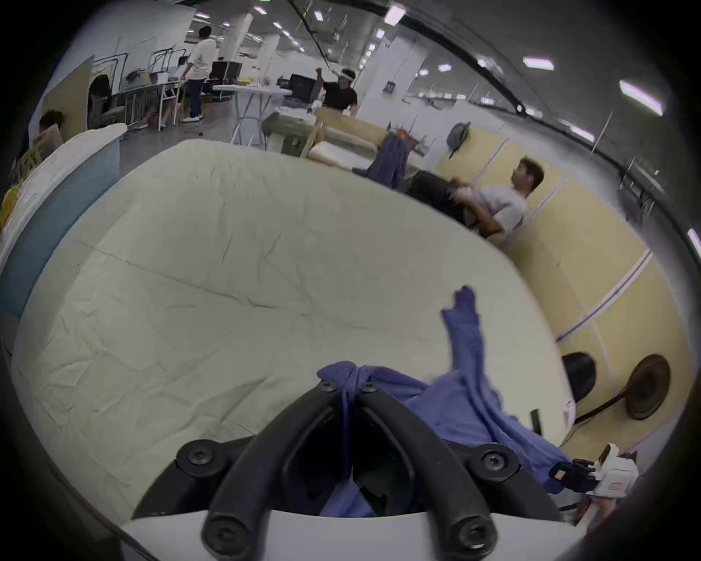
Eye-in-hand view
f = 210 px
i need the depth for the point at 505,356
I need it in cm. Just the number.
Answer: 50.4
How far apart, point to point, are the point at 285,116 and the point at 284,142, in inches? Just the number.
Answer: 10.9
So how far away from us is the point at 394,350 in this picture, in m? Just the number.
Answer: 0.370
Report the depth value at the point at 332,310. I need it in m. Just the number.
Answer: 0.371
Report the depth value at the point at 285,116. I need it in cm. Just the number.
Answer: 134.5
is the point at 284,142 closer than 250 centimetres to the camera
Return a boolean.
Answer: True
